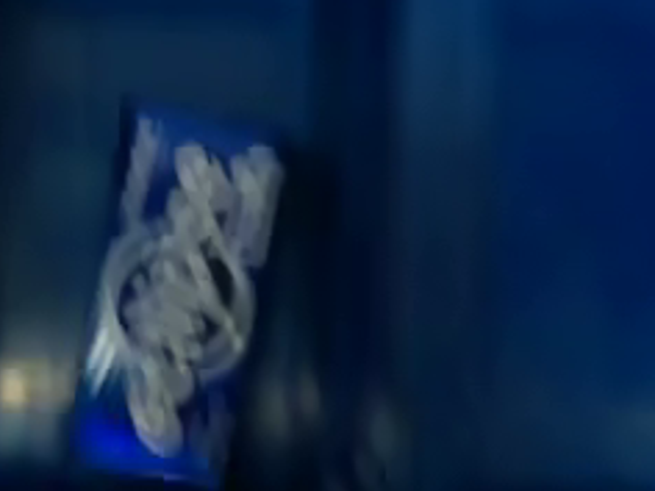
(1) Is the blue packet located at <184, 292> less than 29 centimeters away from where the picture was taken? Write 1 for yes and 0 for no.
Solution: 1
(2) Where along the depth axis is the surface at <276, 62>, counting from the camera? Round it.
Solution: 22 centimeters
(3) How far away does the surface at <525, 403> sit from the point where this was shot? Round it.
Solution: 23 centimeters
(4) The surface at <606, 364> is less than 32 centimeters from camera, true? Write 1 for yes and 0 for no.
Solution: 1
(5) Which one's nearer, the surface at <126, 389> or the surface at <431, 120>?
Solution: The surface at <431, 120>
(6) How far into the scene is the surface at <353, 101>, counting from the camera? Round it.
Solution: 20 centimeters
